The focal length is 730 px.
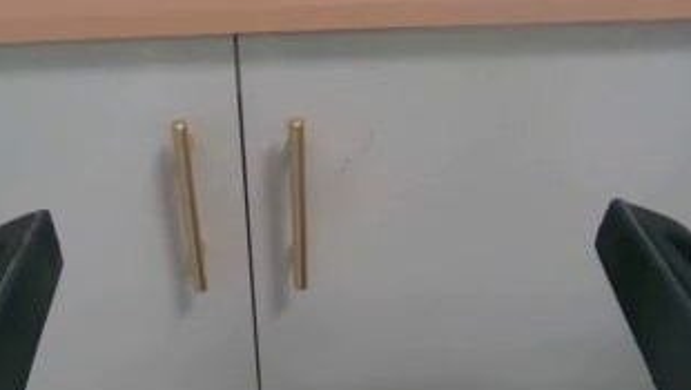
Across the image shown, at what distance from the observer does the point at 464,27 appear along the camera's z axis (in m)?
0.489

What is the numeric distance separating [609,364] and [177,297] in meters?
0.401

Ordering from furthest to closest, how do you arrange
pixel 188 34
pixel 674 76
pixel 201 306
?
pixel 201 306, pixel 674 76, pixel 188 34

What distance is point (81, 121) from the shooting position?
1.625 feet

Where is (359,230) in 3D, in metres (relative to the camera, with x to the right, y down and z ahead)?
(0.010, 0.029, 0.573)

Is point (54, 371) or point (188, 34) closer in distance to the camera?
point (188, 34)

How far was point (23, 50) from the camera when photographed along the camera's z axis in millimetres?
464

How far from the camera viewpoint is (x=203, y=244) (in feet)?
1.852

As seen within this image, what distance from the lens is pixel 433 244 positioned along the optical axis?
58.7 cm

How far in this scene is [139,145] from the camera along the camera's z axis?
1.677 ft

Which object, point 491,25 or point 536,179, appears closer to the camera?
point 491,25

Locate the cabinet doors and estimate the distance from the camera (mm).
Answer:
[235, 299], 598 mm

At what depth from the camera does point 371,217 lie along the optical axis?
1.855 feet

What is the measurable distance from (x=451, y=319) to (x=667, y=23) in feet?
0.920

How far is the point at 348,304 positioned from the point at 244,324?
0.091 m

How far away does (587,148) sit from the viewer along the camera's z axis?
551 millimetres

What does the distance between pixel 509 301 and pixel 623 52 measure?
0.224 meters

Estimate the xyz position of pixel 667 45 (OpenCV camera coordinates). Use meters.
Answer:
(0.212, -0.097, 0.512)
